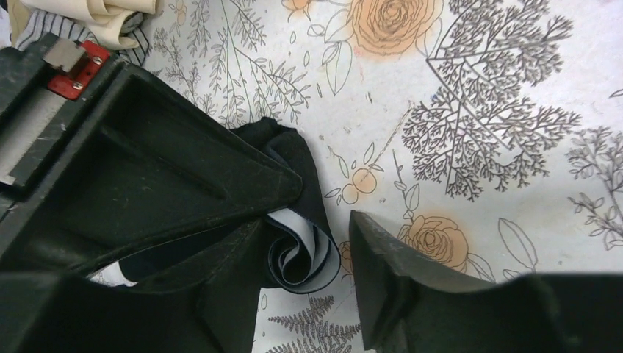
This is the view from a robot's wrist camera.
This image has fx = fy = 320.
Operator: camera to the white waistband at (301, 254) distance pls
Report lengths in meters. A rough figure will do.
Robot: Estimated at 0.14 meters.
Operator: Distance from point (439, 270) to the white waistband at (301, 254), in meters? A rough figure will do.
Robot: Best guess: 0.07 meters.
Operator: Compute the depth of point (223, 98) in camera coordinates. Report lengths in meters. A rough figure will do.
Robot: The camera is 0.20 meters from point (223, 98).
